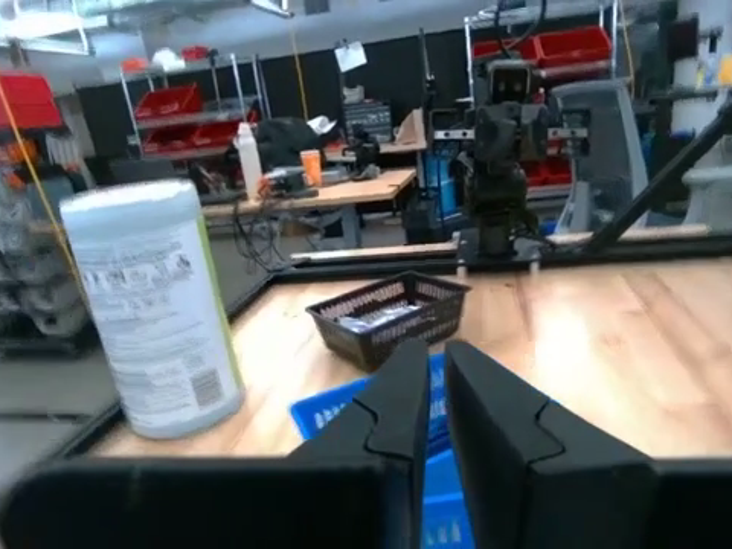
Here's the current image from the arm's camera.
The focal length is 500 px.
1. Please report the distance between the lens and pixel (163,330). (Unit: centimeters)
41.7 centimeters
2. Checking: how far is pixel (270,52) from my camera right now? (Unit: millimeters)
4637 millimeters
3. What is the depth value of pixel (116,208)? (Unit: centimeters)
38.8 centimeters
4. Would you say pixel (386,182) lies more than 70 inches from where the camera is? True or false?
True
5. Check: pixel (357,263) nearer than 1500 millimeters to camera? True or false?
True
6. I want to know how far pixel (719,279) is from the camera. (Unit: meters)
0.601 meters
